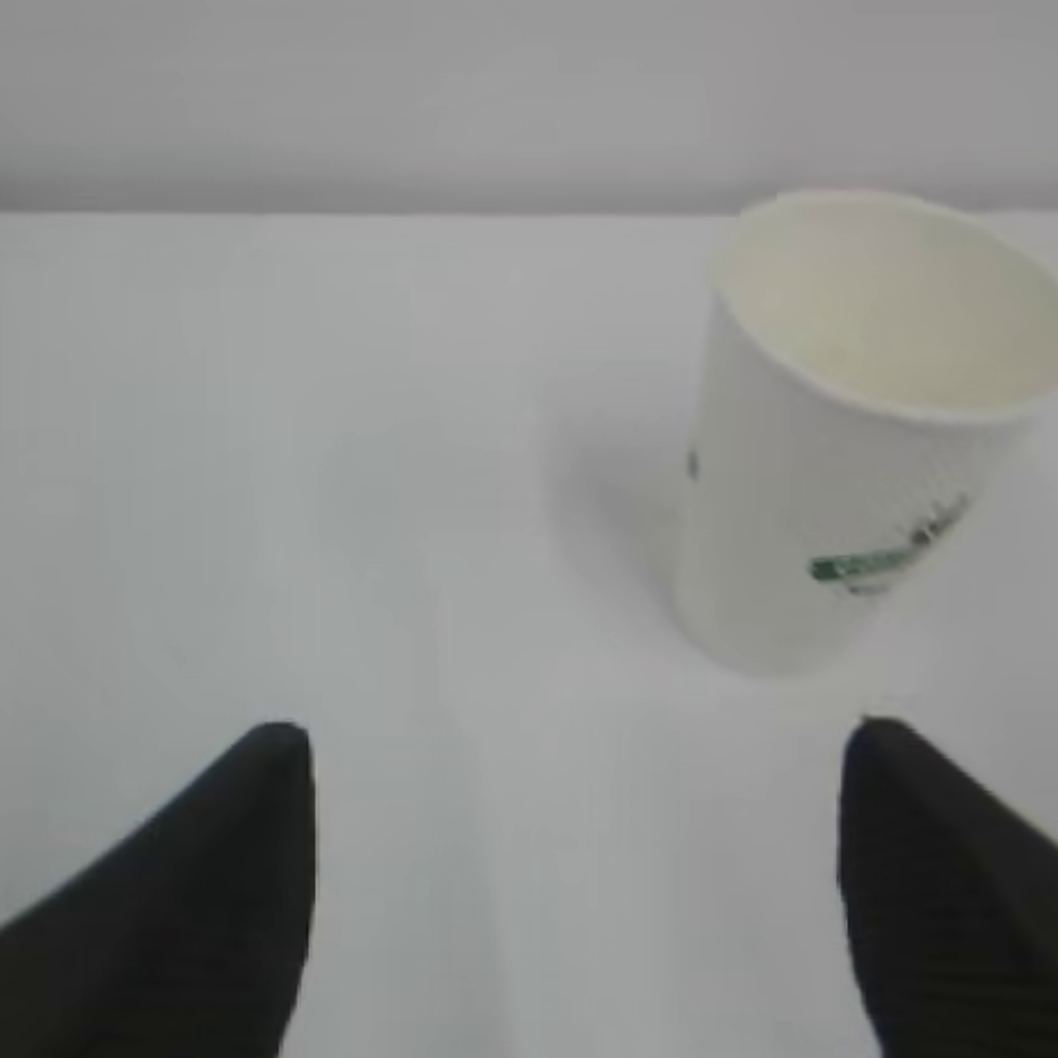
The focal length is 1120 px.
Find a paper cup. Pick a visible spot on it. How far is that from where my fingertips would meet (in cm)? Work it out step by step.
Where the fingertips would meet: at (579, 805), depth ~ 12.0 cm
Paper cup: at (853, 433), depth ~ 23.2 cm
Forward = object depth - fingertip depth = 23.2 - 12.0 = 11.2 cm
Right of the fingertips ~ 5.9 cm
Down from the fingertips ~ -4.7 cm
Total distance = sqrt(forward**2 + right**2 + down**2) = sqrt(11.2**2 + 5.9**2 + (-4.7)**2) = 13.5 cm
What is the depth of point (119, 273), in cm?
41.3
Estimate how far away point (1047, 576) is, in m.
0.355
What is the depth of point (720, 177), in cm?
50.2
